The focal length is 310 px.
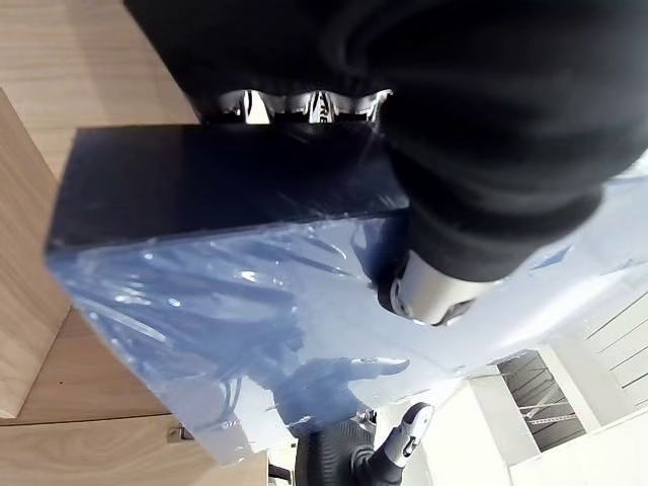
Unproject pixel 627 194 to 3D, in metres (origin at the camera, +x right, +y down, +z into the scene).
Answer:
(0.106, -0.020, 0.110)

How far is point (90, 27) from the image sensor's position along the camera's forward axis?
0.400 m

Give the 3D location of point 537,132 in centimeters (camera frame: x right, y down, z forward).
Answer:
(3.0, -1.8, 4.6)

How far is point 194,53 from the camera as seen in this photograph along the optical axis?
0.062 metres

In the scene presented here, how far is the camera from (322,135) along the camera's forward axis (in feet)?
0.320

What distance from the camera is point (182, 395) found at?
12.3cm

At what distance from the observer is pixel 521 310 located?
165 millimetres

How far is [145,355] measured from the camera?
0.102 meters

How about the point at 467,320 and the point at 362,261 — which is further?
the point at 467,320

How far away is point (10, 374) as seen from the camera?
0.421 m

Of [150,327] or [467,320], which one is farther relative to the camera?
[467,320]

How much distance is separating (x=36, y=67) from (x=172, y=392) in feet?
1.826

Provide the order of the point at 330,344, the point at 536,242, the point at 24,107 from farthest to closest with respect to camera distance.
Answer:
the point at 24,107, the point at 330,344, the point at 536,242

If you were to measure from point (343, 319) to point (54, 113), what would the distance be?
1.972 feet

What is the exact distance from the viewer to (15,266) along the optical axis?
43.9 centimetres

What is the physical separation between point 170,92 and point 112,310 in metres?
0.502

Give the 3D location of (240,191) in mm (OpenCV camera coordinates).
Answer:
(-23, -15, 77)

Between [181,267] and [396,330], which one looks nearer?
[181,267]

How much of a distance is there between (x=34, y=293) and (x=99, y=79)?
33.8 cm

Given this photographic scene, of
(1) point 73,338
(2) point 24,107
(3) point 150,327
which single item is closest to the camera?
(3) point 150,327

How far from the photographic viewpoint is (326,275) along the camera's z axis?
9.3 centimetres

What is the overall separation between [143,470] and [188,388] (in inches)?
17.49
